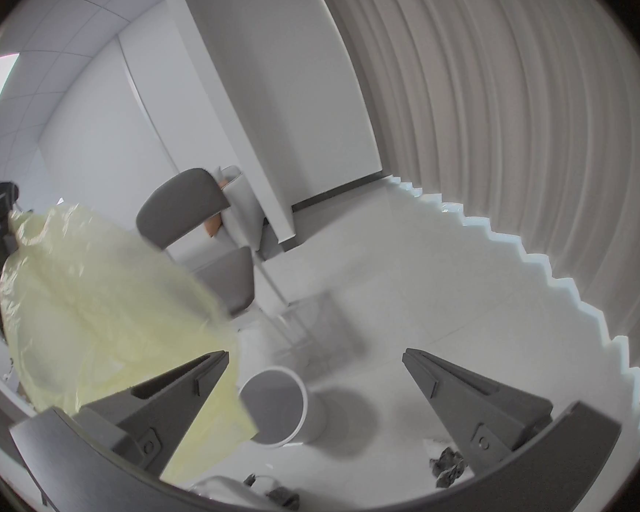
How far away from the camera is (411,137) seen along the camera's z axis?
1244 mm

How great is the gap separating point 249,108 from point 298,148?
61.1 centimetres

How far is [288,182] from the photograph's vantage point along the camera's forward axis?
1.868 meters

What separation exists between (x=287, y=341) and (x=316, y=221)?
1.131 m

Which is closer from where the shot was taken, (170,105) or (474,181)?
(474,181)

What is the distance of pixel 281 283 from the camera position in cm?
119.6

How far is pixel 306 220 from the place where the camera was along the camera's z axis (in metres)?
1.821

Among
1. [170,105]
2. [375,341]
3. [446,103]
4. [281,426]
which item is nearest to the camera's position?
[281,426]

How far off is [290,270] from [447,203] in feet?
3.992

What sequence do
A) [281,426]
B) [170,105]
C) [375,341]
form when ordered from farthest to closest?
[170,105], [375,341], [281,426]

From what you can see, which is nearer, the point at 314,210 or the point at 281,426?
the point at 281,426

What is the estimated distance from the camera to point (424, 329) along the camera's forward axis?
2.169ft

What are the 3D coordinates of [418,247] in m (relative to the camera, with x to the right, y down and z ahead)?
(0.559, -0.049, 1.019)

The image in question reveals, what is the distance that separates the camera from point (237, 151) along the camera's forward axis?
1.048 metres

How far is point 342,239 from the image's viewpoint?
1.342 metres

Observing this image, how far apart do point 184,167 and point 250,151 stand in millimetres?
1113

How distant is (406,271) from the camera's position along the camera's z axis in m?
0.922

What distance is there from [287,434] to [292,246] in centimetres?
120.0

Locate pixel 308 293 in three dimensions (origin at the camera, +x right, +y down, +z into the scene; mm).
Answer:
(-66, 207, 1042)

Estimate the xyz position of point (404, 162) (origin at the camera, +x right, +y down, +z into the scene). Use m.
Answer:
(0.743, -0.816, 1.502)

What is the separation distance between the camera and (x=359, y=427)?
47.4cm

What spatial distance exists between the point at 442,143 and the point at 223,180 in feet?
5.771

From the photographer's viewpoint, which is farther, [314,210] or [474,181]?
[314,210]
